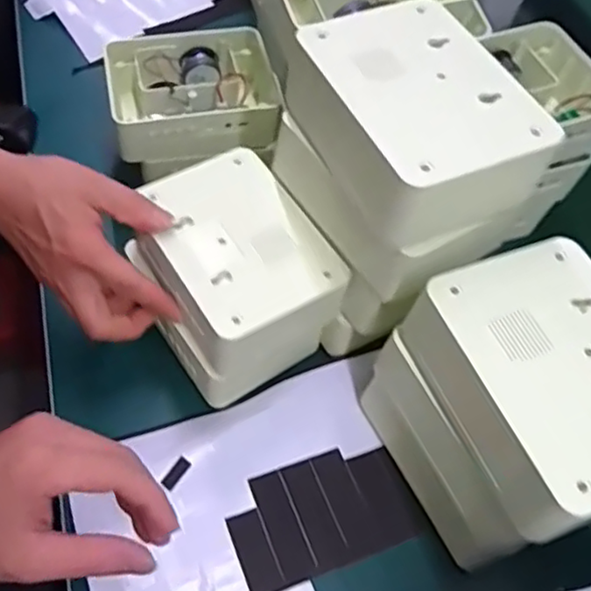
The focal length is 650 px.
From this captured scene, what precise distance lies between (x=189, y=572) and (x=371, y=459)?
6.03 inches

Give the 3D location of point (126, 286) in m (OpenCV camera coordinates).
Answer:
(-0.116, -0.006, 0.431)

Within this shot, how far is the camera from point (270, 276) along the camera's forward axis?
0.432 meters

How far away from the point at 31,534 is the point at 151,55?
1.357ft

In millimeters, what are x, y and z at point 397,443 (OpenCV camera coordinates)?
(72, 109, 496)

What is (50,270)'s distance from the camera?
43.2cm

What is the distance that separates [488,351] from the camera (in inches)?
14.18

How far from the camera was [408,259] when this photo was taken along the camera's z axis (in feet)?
1.273

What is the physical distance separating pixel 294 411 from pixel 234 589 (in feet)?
0.425

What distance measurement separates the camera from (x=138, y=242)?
1.568 ft

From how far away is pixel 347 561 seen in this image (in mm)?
455

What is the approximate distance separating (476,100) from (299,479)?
28.1 cm

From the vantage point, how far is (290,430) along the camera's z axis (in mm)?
490

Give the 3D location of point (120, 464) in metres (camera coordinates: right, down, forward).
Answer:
(-0.093, 0.088, 0.336)

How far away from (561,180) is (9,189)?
16.83 inches

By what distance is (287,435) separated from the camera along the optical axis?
48.8 centimetres

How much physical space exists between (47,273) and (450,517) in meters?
0.325

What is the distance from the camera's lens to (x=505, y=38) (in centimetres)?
54.1
